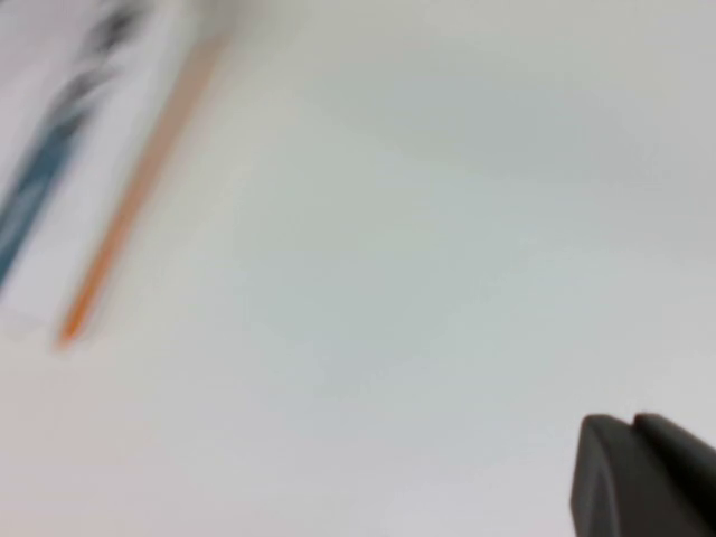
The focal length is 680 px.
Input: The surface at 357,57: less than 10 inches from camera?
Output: no
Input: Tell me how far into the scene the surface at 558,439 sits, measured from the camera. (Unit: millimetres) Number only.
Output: 405
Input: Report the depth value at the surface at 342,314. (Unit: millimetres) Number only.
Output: 408
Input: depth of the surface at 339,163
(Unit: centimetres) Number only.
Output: 43.3
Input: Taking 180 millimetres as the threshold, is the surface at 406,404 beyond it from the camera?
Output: yes
